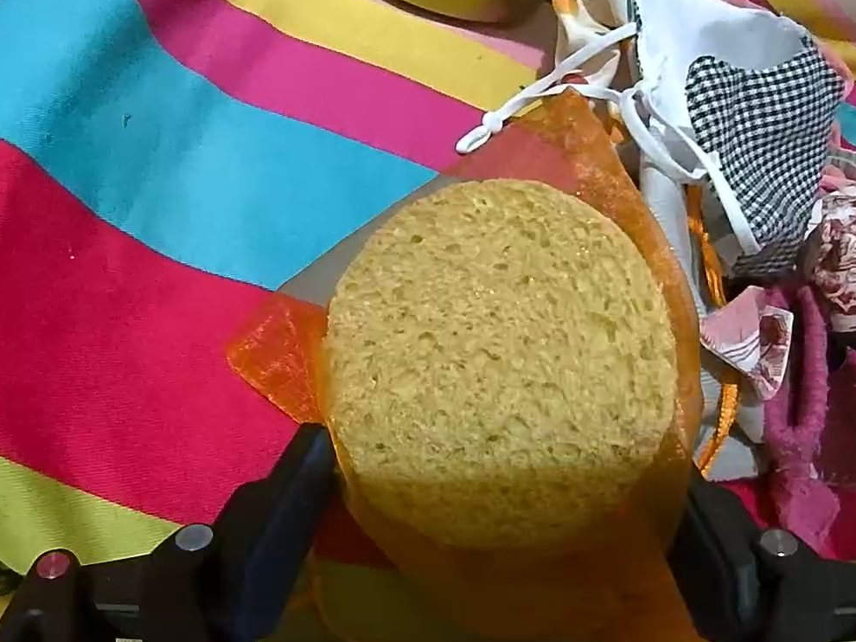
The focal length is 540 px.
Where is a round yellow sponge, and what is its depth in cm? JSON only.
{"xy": [501, 349], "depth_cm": 9.4}
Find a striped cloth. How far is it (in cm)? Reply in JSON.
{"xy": [121, 104], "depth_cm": 12.3}
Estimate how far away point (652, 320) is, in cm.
9.2
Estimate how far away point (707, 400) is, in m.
0.122
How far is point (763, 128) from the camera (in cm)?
16.7
